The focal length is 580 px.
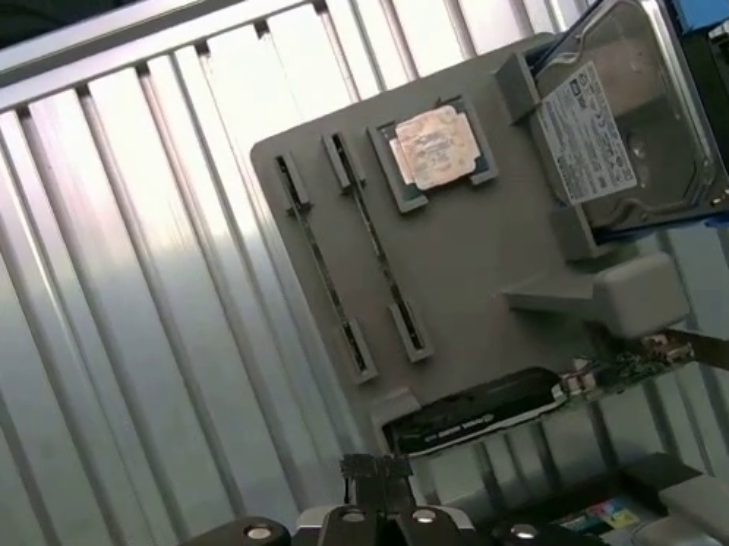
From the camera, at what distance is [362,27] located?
0.37 m

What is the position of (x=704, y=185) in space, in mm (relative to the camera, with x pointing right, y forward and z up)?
(135, 233, 35)

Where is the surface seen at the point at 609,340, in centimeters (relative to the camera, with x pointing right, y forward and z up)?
(15.0, 35.4, -4.1)

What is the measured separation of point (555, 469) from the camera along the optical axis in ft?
1.22

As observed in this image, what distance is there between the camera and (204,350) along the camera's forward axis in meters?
0.36

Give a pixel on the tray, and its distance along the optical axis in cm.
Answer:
(494,275), 36.3 cm

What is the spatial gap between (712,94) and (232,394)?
0.965ft

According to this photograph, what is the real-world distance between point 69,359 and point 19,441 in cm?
6.2

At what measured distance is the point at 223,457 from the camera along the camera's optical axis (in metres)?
0.36

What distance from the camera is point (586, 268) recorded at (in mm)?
368

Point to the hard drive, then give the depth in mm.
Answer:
[624,123], 265 mm

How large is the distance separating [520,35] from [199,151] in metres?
0.22

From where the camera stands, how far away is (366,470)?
14.4cm

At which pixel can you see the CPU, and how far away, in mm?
(435, 150), 350 mm

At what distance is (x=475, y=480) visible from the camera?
36.8 centimetres

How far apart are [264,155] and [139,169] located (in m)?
0.08

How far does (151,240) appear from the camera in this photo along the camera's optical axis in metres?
0.36

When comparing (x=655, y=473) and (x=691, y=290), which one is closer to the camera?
(x=655, y=473)

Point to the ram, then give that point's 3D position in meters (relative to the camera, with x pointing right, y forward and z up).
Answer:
(316, 261), at (-0.029, 0.352, 0.007)

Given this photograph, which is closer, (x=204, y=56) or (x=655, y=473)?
(x=655, y=473)
